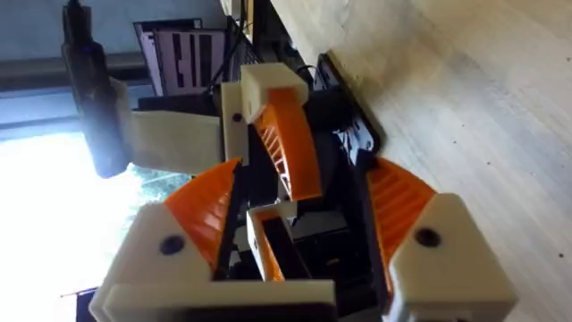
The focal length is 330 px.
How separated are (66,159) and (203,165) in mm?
3365

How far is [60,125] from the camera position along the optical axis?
9.966 feet

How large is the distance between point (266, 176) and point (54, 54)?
11.131ft

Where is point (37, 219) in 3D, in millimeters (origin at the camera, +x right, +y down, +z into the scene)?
(-2068, 516, 2682)

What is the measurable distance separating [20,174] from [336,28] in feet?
10.980

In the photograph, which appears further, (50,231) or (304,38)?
(50,231)

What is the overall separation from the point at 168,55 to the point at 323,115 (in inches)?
34.57

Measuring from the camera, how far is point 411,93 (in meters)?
0.339

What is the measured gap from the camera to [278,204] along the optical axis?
0.998 feet

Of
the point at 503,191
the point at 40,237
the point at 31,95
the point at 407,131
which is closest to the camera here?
the point at 503,191

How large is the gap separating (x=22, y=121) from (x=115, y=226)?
1.288 meters

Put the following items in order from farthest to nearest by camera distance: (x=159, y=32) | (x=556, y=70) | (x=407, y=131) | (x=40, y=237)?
(x=40, y=237)
(x=159, y=32)
(x=407, y=131)
(x=556, y=70)

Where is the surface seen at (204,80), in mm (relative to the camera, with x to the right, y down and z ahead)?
(-330, -295, 1259)

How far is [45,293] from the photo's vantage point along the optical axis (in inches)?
94.89

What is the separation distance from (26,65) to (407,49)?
3.538 meters

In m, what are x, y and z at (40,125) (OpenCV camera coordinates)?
(-2.281, -0.285, 2.990)

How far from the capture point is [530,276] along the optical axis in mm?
243

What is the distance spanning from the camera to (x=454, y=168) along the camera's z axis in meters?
0.299

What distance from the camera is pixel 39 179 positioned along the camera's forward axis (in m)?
2.850

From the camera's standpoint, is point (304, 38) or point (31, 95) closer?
point (304, 38)

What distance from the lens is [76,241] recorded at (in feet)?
8.891

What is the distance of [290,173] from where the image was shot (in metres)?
0.184

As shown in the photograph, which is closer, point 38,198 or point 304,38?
point 304,38
